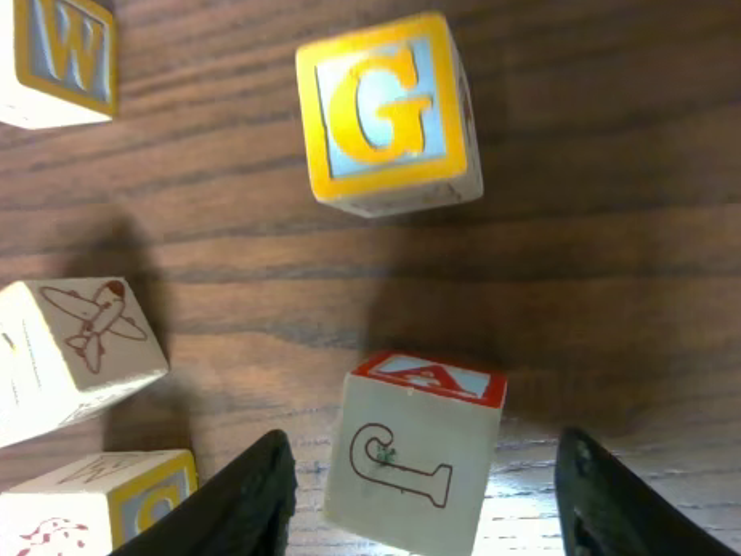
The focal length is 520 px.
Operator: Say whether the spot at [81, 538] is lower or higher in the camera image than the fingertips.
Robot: lower
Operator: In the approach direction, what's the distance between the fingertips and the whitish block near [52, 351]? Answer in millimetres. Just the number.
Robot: 23
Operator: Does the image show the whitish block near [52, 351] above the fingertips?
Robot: yes
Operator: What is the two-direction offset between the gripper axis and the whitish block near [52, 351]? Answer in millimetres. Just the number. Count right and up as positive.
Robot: [-78, 12]
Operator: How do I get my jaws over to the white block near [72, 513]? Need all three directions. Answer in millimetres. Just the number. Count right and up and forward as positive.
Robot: [-74, -21, 9]
